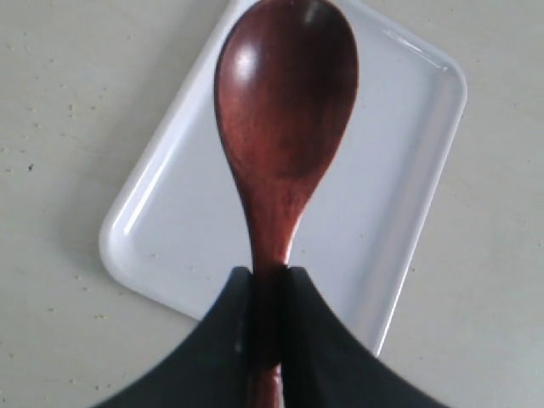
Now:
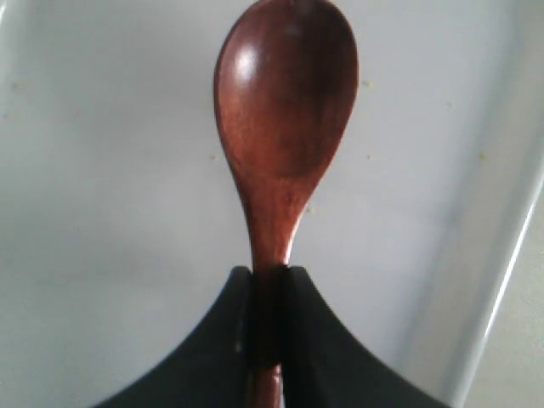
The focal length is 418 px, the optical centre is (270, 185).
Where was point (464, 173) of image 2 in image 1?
[412, 152]
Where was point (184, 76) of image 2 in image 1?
hidden
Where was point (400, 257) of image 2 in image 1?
[382, 187]
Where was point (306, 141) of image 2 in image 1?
moved
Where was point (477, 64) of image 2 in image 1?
[416, 103]
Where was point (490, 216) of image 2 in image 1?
[425, 172]
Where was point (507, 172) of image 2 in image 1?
[433, 152]
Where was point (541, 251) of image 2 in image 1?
[452, 194]
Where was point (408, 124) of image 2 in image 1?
[385, 126]
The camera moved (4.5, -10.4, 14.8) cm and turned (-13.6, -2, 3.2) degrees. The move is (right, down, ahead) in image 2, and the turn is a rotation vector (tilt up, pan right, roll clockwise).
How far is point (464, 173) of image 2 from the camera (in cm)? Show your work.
Match in image 1: (412, 152)
Lens distortion: small
Corrected for the turn = (412, 152) rotated by (13.6, 2, -3.2) degrees = (431, 38)
Disparity in y = 38 - 173 = -135 px
Pixels from centre = 38 - 185 = -147 px
Depth = (focal length × move down - pixels from centre × move ahead) / disparity = (418 × (-10.4) - (-147) × 14.8) / (-135) = (-4347.2 - (-2175.6)) / (-135) = -2171.6 / (-135) = 16.1 cm
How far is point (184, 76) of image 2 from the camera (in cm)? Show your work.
Match in image 1: hidden, so can't triangulate
Depth by eye ≈ 13.7 cm
